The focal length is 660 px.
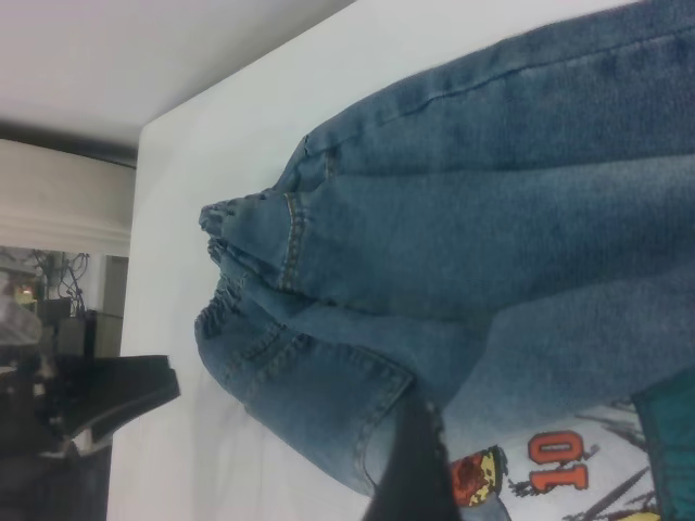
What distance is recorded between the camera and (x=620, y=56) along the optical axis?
0.247 m

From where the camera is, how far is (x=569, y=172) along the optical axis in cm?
25.5

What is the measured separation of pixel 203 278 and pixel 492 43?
39.6cm

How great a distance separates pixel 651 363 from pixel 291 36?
1.388ft

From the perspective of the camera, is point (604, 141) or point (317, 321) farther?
point (317, 321)

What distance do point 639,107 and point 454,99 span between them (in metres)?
0.096

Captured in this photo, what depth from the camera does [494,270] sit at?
0.907 feet

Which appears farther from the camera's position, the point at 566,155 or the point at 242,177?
the point at 242,177

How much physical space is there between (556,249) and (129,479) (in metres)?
0.697

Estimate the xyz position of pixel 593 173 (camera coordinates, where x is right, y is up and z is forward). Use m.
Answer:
(0.093, 0.034, 0.246)

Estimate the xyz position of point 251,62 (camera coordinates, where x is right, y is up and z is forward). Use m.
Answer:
(-0.083, 0.187, 0.610)

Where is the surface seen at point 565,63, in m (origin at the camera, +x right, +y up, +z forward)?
(0.090, 0.081, 0.267)

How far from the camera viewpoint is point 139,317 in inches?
32.02

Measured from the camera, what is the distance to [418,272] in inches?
12.34

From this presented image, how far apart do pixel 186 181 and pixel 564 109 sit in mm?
495

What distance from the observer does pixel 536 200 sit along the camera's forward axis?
0.260 m

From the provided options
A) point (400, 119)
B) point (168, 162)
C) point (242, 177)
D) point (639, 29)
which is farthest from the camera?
point (168, 162)

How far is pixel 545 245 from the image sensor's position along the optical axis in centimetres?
25.6

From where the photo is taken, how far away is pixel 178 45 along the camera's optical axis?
578 mm

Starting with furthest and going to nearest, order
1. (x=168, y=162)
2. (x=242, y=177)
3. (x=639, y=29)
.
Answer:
1. (x=168, y=162)
2. (x=242, y=177)
3. (x=639, y=29)

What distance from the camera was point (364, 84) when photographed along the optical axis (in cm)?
40.6

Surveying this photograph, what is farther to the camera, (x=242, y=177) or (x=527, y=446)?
(x=242, y=177)

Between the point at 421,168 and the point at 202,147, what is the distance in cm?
37.2
